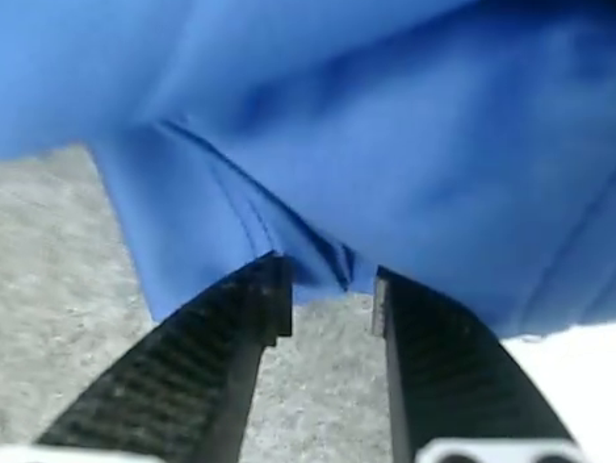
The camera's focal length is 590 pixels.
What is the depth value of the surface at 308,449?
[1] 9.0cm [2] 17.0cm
[2]
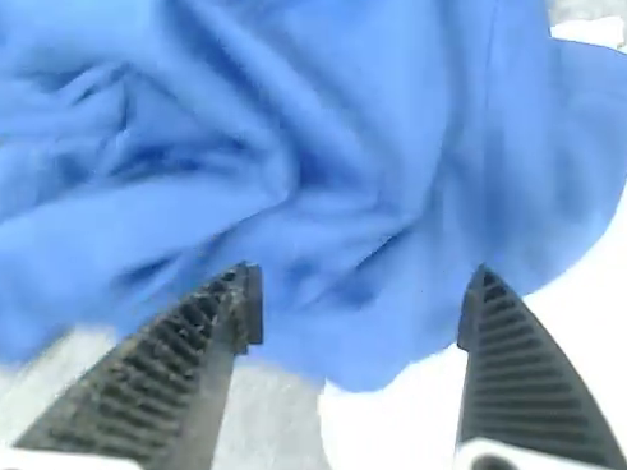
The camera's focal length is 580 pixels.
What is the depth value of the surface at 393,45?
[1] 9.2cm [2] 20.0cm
[2]
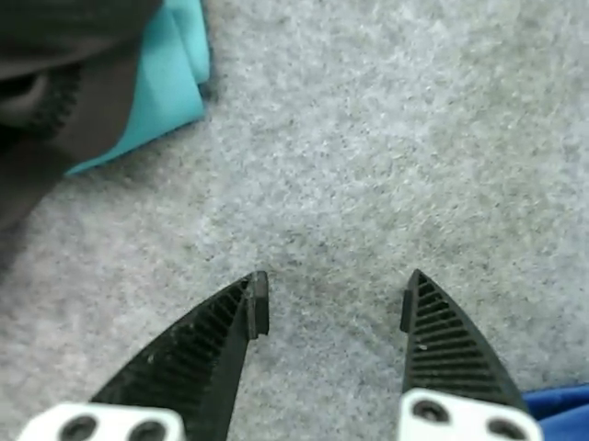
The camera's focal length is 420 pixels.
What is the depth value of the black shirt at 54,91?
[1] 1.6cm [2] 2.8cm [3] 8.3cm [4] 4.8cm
[3]
